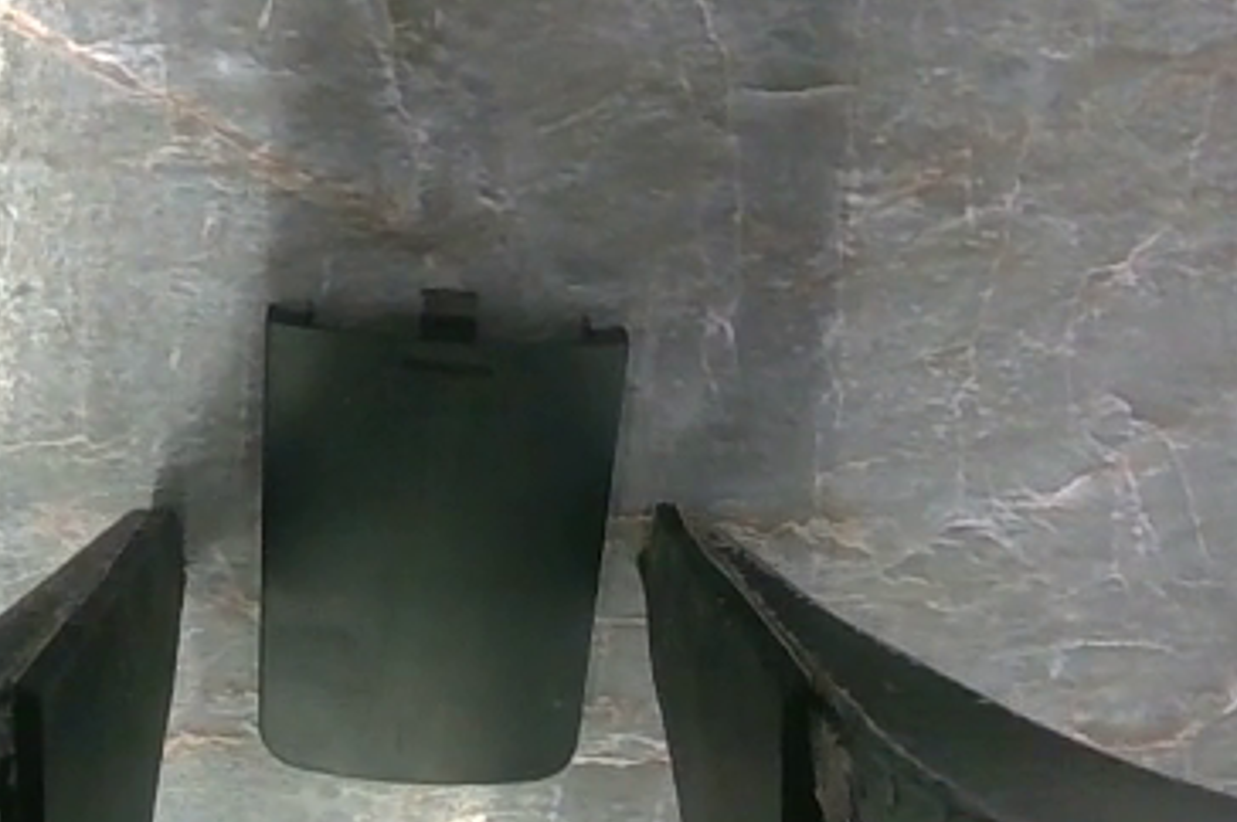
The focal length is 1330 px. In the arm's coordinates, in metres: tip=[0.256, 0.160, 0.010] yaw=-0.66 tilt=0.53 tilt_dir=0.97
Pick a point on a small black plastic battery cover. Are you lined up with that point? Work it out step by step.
Small black plastic battery cover: pixel (429, 548)
Going straight down, the gripper lands at: (408, 541)
Offset right in the image ≈ 0.002 m
Offset up in the image ≈ 0.000 m
Image right, in the arm's axes = (cos(yaw), sin(yaw)) = (cos(-0.66), sin(-0.66)) = (0.790, -0.613)
Image up, in the arm's axes = (-sin(yaw), cos(yaw)) = (0.613, 0.790)
Move = offset right × image right + offset up × image up = 0.002 × (0.790, -0.613) + 0.000 × (0.613, 0.790) = (0.002, -0.001) m
Goal = tip + move = (0.256, 0.160) + (0.002, -0.001) = (0.258, 0.159) m
Distance to move = √(0.002² + (-0.001)²) = 0.002 m
Lined up (within 0.02 m)? 0.002 < 0.02, so yes
